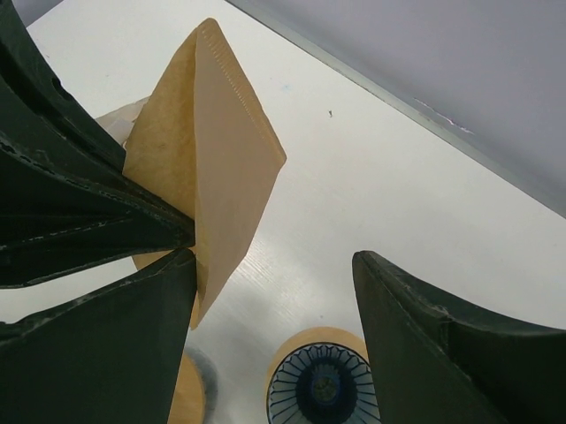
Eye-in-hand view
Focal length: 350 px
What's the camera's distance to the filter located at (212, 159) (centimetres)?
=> 12.7cm
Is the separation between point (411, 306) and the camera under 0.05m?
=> nope
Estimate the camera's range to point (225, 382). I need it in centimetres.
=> 41.6cm
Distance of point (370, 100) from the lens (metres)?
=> 0.541m
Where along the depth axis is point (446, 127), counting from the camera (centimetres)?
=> 52.5cm
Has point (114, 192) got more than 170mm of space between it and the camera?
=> nope
